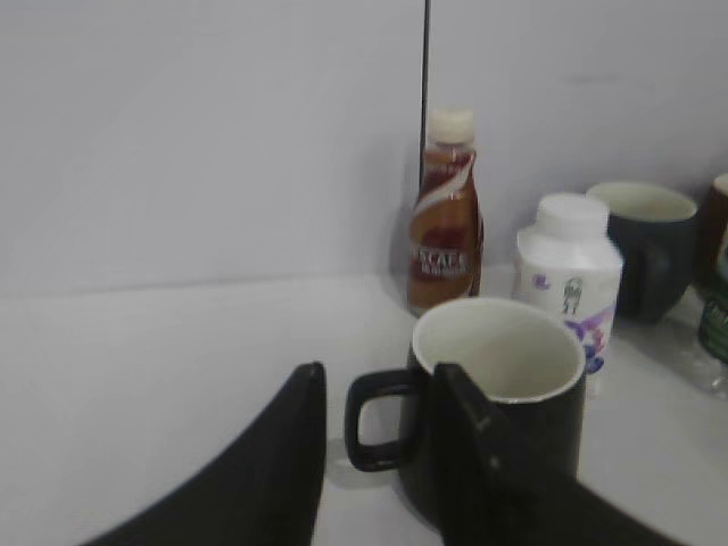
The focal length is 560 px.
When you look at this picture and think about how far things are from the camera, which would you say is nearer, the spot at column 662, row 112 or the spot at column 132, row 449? the spot at column 132, row 449
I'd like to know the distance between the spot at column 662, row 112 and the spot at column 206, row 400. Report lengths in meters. 0.436 m
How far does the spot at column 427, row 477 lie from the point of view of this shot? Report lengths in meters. 0.268 m
